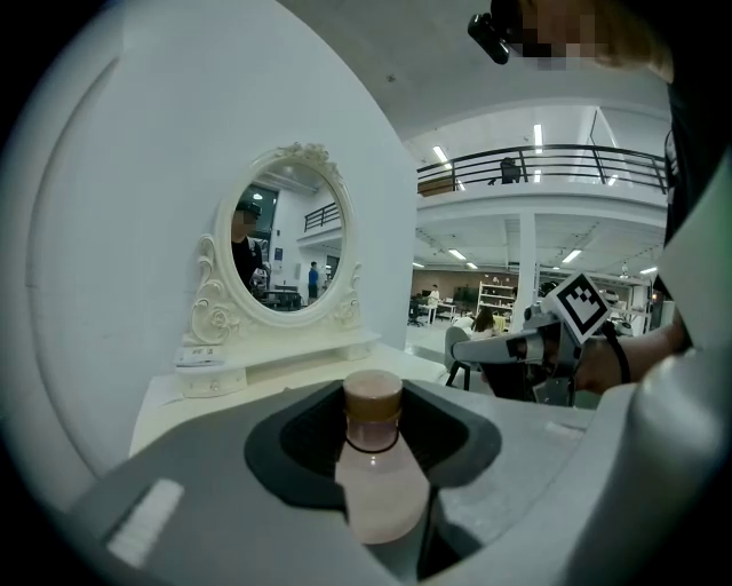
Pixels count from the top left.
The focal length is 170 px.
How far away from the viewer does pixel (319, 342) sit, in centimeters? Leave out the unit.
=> 60.8
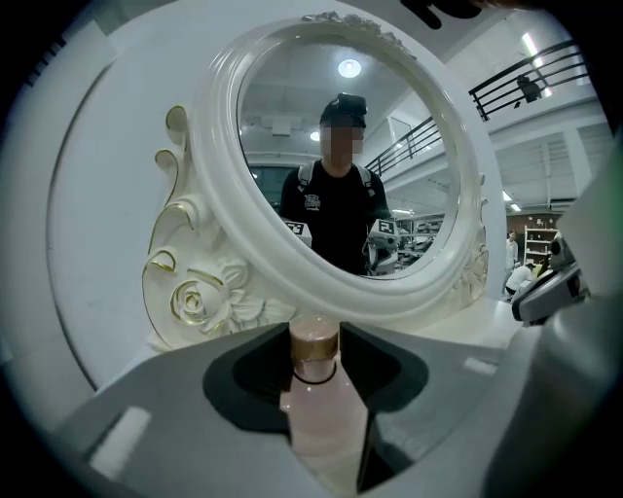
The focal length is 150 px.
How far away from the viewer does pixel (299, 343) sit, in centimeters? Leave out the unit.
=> 7.9
